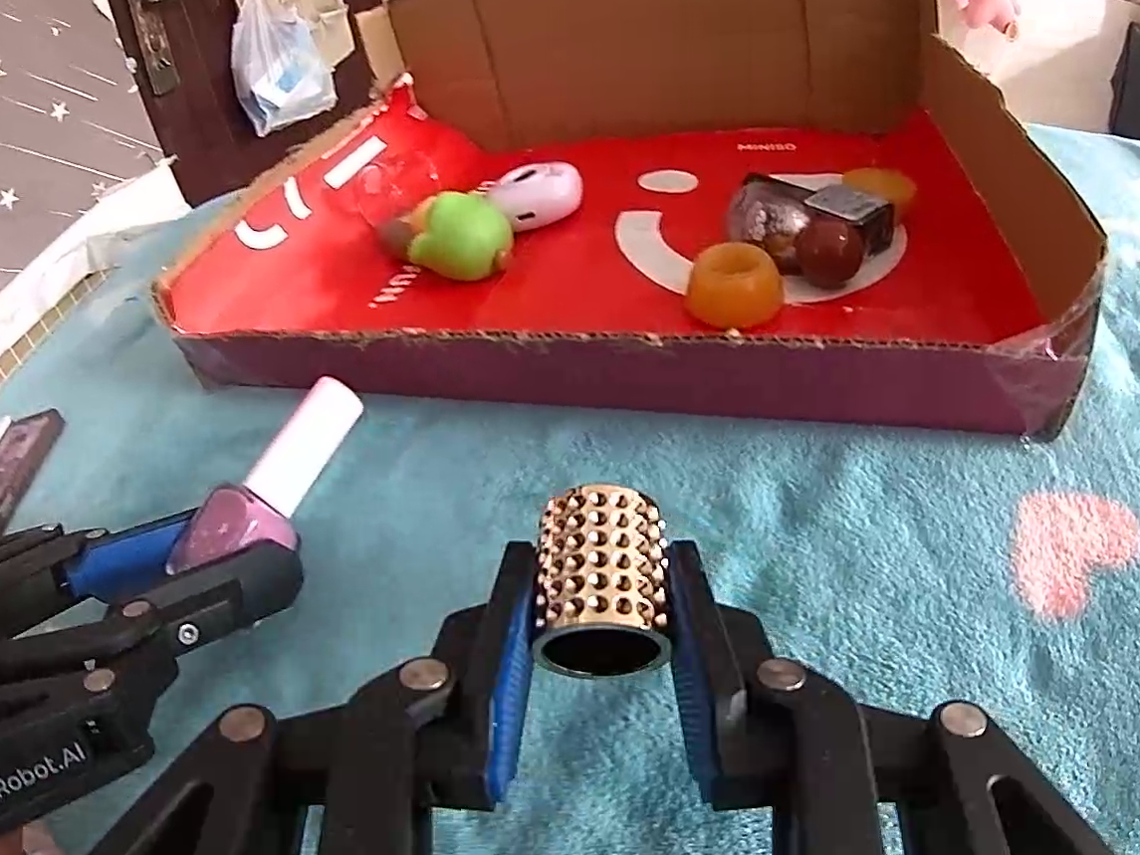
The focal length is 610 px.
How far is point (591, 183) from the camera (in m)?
0.332
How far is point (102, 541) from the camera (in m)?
0.130
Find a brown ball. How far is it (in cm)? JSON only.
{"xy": [831, 252], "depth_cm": 21.2}
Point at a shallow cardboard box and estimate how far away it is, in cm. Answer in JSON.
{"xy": [776, 23], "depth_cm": 30.2}
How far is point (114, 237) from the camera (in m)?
0.619
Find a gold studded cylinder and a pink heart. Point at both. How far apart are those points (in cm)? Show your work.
Gold studded cylinder: at (598, 557), depth ≈ 10.4 cm
Pink heart: at (1069, 534), depth ≈ 13.0 cm
Offset in the image plane ≈ 13.2 cm
Depth offset = 13.0 − 10.4 = 2.6 cm
Straight-line distance = √(offset in the image plane² + depth offset²) = √(13.2² + 2.6²) = 13.5 cm
